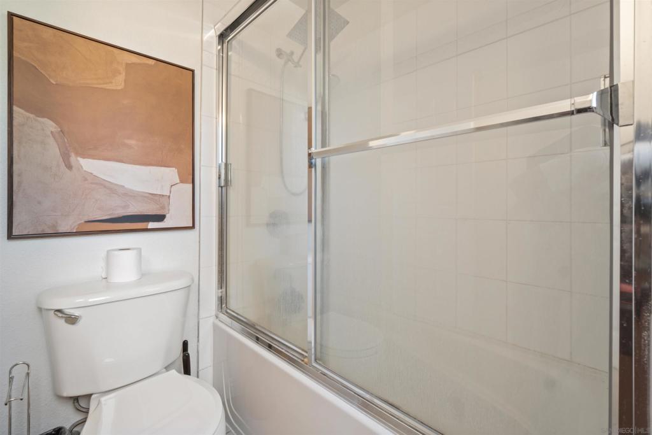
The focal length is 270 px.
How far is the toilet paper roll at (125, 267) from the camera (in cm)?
105.0
